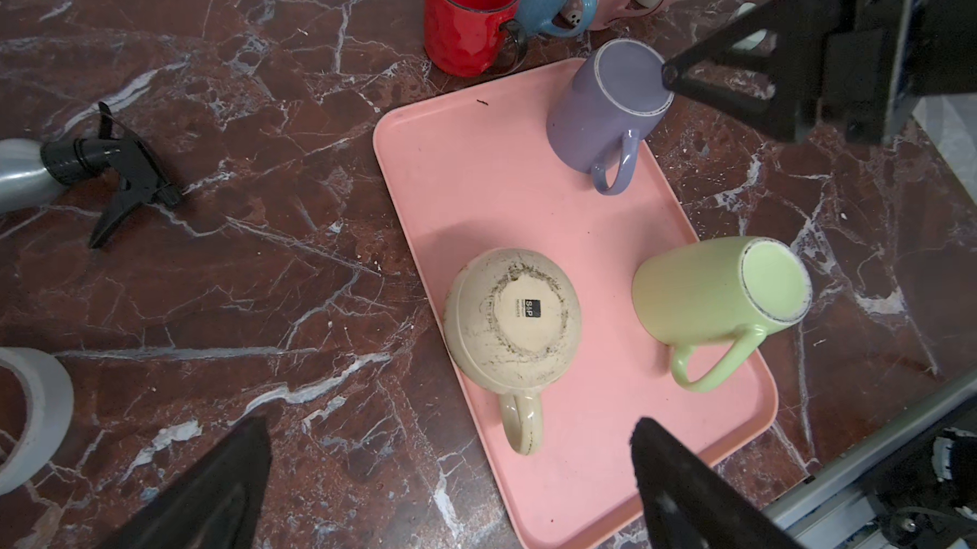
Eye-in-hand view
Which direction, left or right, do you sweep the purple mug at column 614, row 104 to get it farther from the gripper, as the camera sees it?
Right
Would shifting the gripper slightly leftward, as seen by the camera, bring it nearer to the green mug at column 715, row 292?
No
